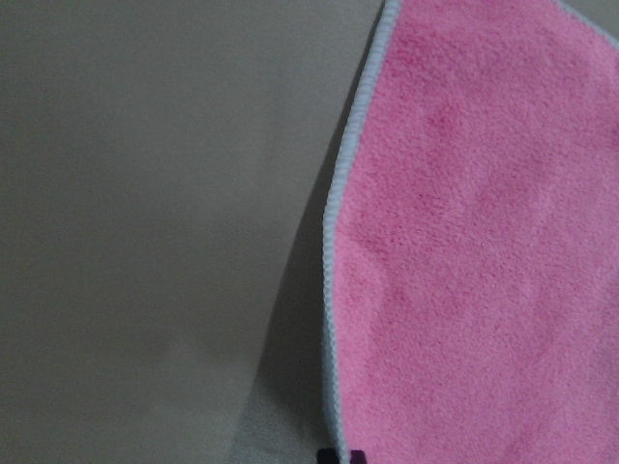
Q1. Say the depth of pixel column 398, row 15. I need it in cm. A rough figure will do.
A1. 18 centimeters.

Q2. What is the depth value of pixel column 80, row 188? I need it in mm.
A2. 148 millimeters.

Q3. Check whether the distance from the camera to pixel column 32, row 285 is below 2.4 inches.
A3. No.

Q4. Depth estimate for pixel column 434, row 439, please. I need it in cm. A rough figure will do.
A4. 20 centimeters.

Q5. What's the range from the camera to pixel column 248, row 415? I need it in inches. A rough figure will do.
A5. 7 inches.

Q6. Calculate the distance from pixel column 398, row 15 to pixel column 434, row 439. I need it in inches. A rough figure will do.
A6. 7 inches.

